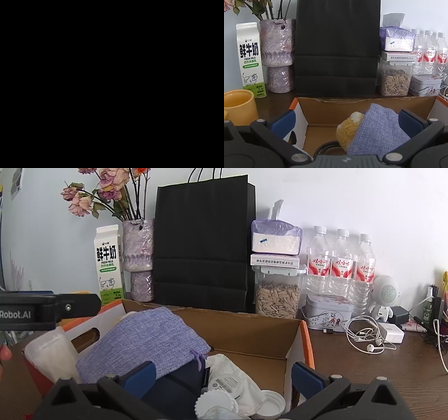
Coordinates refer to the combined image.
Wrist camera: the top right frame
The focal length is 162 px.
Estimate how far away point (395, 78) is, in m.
0.496
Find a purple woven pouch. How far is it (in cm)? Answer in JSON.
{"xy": [378, 132], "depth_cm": 19.8}
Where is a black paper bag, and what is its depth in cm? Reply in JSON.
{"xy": [337, 43], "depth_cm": 47.1}
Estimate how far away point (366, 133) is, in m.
0.195
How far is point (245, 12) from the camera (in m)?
0.520
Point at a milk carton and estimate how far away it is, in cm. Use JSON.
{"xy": [250, 59], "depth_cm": 41.1}
